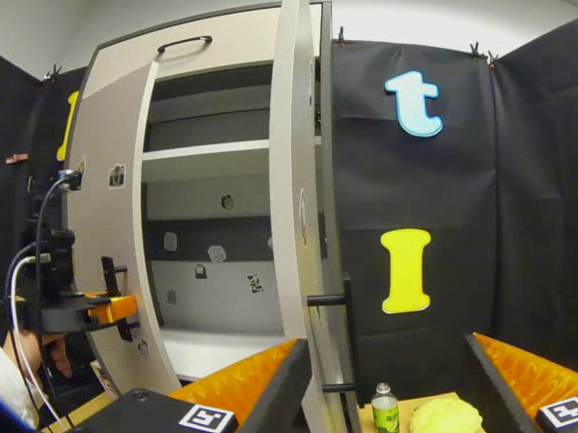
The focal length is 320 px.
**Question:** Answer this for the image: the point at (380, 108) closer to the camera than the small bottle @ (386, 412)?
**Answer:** nope

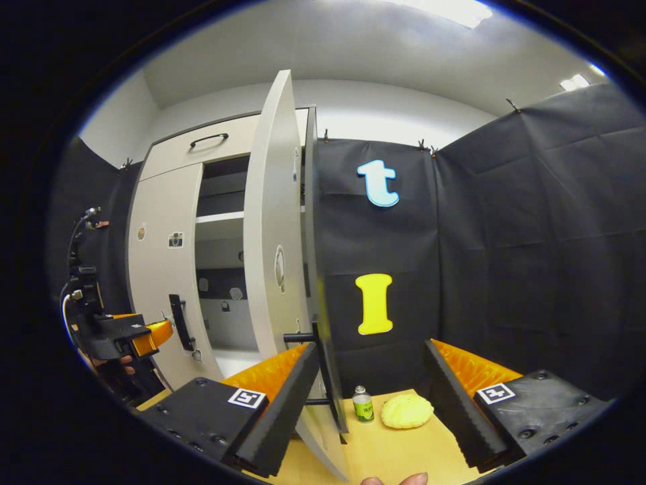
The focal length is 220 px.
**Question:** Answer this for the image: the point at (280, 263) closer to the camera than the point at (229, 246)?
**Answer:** yep

